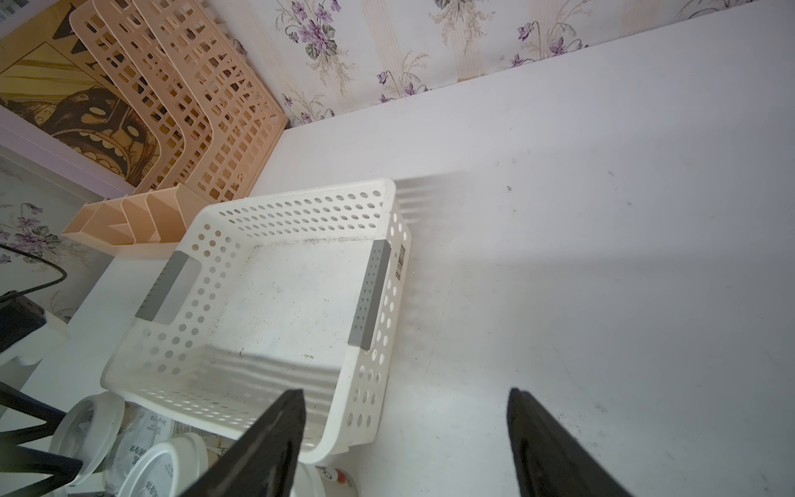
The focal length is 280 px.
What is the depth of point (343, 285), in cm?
32.5
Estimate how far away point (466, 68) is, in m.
0.468
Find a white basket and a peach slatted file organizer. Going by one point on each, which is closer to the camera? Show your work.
White basket: pixel (258, 307), depth ≈ 36.2 cm
Peach slatted file organizer: pixel (244, 112), depth ≈ 51.8 cm
Depths: 36.2 < 51.8
Answer: white basket
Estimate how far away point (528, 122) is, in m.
0.346
